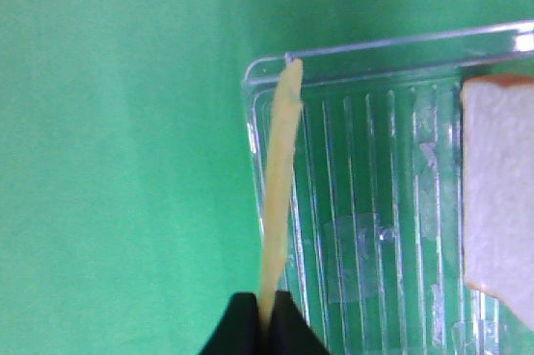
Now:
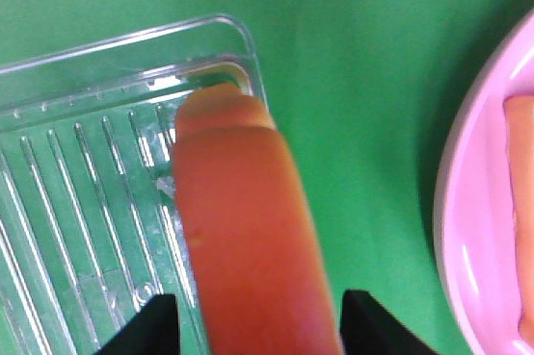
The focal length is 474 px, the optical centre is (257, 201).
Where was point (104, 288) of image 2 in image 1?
[355, 225]
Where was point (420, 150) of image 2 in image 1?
out of view
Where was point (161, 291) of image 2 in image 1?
[397, 236]
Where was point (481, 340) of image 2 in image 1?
out of view
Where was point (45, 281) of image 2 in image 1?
[314, 213]
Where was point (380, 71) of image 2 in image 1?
out of view
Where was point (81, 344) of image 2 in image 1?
[327, 267]
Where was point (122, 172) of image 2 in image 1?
[393, 136]
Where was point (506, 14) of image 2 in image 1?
out of view
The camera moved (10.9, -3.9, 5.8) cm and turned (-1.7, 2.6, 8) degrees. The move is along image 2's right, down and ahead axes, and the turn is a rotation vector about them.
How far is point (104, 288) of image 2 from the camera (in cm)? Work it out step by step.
Match in image 1: (355, 225)
Lens distortion: small
With the camera's turn undone = (355, 225) rotated by (1.7, -2.6, -8) degrees = (334, 199)
Parallax in x = 334 - 104 = 230 px
Pixels from centre = 334 - 257 = 77 px
Depth = (focal length * move right - pixels from centre * move ahead) / parallax = (474 * 10.9 - 77 * 5.8) / 230 = (5166.6 - 446.6) / 230 = 4720 / 230 = 20.5 cm
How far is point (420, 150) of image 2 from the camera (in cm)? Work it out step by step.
Match in image 1: out of view, so can't triangulate
Depth ~ 20.0 cm
